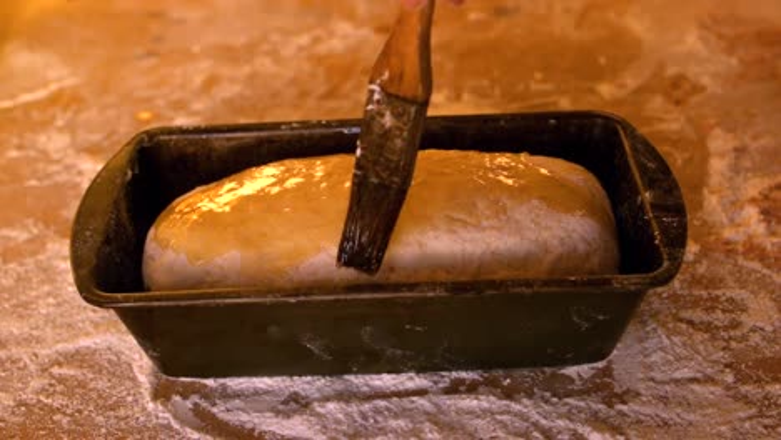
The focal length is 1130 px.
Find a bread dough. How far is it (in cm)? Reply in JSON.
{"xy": [424, 234], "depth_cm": 51.0}
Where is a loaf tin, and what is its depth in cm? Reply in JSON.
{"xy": [376, 307], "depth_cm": 48.1}
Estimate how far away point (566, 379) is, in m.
0.528
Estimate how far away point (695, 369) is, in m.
0.529
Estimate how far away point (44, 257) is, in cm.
61.2
